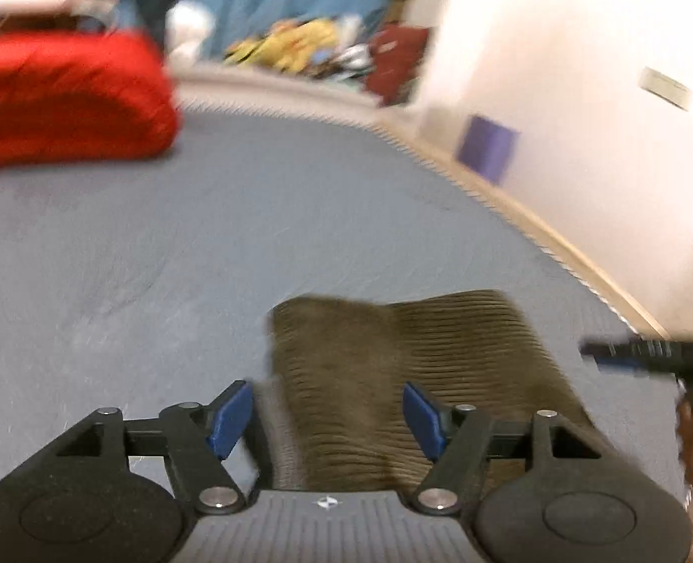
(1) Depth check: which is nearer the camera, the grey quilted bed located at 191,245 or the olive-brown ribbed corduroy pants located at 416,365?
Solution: The olive-brown ribbed corduroy pants is in front.
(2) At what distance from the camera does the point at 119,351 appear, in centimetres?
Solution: Roughly 29.6 cm from the viewpoint.
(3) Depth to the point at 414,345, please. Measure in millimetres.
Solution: Estimated at 310 mm.
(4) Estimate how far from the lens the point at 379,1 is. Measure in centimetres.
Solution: It's about 169.7 cm away.
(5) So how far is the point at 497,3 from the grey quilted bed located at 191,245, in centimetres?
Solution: Roughly 171.9 cm in a straight line.
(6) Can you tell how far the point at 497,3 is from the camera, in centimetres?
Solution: I'd say 124.2 cm.
